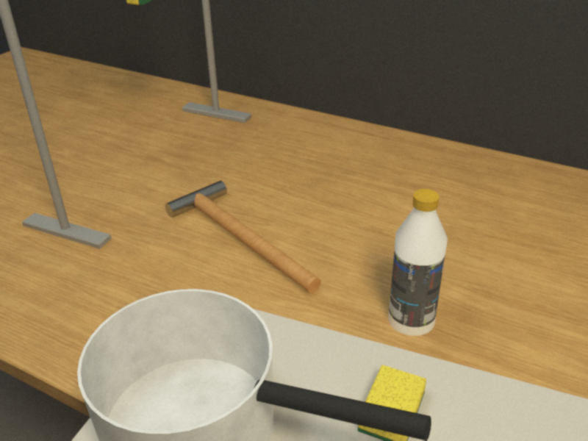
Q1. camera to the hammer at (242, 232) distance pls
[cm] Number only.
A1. 98.6

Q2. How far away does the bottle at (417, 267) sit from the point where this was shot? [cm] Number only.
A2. 76.2

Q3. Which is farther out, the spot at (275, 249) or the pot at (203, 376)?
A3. spot at (275, 249)

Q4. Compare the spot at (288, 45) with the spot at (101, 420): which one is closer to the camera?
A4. spot at (101, 420)

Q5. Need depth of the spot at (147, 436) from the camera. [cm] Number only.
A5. 57.6

